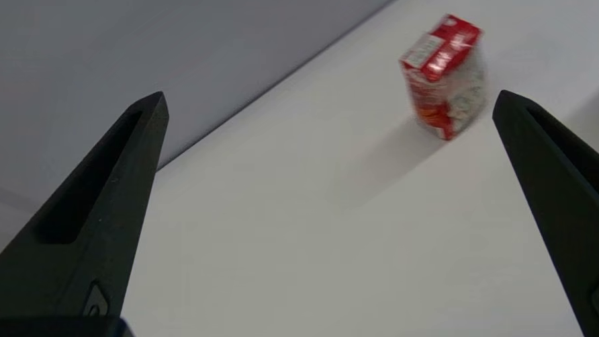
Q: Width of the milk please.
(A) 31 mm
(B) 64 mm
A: B
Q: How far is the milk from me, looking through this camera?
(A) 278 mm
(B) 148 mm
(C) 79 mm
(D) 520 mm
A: A
